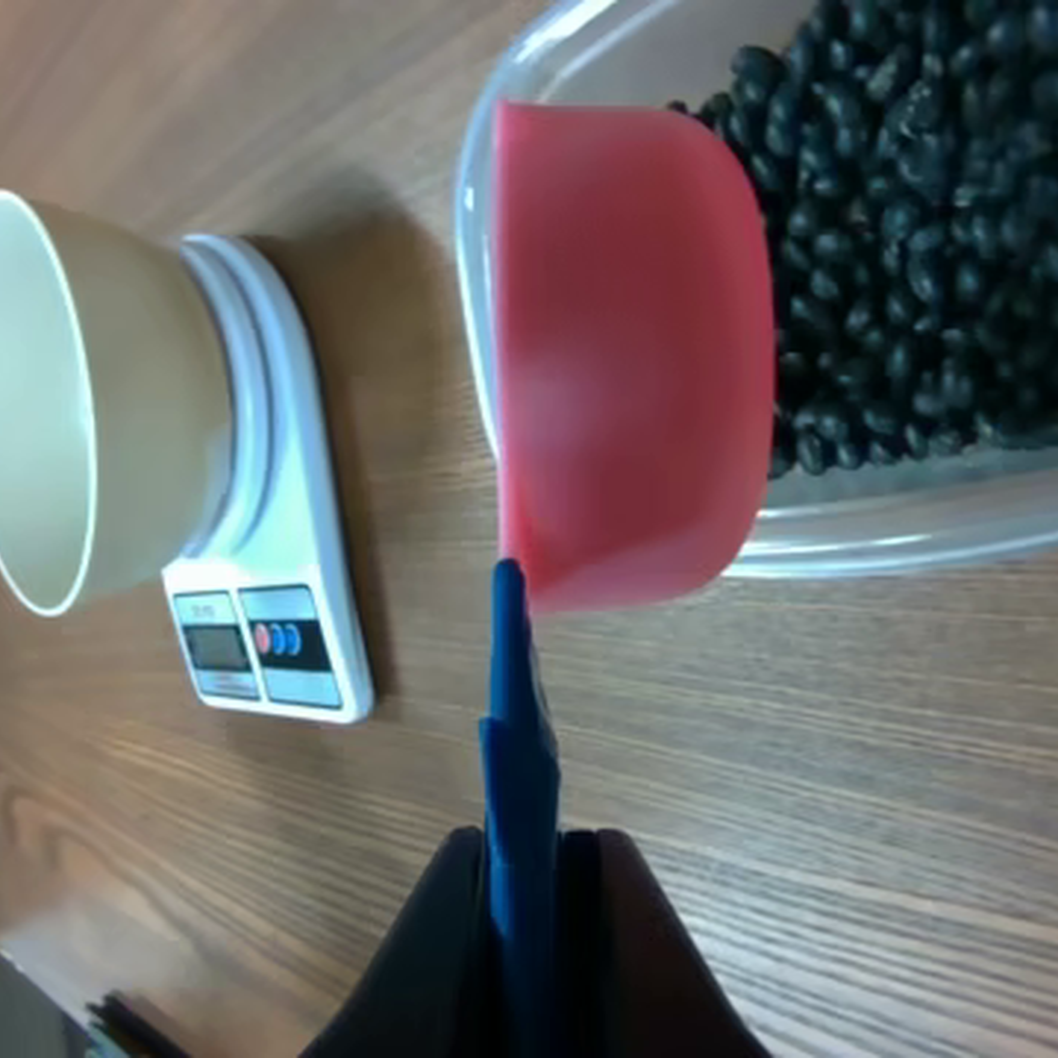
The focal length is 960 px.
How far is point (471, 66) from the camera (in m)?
0.316
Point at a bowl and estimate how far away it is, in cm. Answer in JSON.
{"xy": [89, 368], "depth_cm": 31.9}
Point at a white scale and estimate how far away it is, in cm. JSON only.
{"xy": [257, 586], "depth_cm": 42.4}
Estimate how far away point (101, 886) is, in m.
0.721
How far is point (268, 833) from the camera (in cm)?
50.4
